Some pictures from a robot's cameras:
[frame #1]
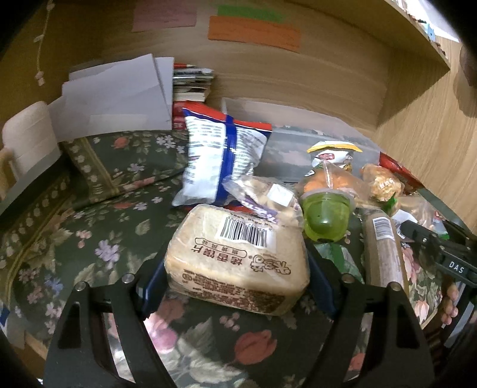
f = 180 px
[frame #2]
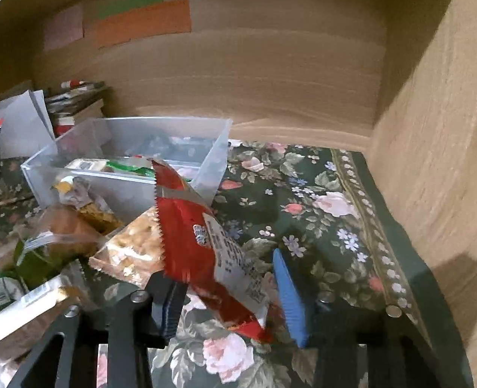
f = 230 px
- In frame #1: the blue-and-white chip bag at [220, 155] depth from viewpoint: 148 mm
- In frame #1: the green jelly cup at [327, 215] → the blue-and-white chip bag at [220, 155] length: 103 mm
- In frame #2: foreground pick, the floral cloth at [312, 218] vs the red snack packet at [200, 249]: the red snack packet
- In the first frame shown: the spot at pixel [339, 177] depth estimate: 168 mm
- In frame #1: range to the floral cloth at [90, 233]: 121 mm
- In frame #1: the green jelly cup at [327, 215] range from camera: 144 mm
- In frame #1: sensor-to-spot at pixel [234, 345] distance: 85 mm
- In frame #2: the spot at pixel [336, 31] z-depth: 261 mm
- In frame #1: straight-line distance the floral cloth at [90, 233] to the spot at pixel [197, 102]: 260 mm
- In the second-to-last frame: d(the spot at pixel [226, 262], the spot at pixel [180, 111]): 290 mm
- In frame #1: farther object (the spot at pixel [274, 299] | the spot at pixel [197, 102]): the spot at pixel [197, 102]
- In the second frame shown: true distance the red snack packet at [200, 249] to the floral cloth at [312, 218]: 169 mm
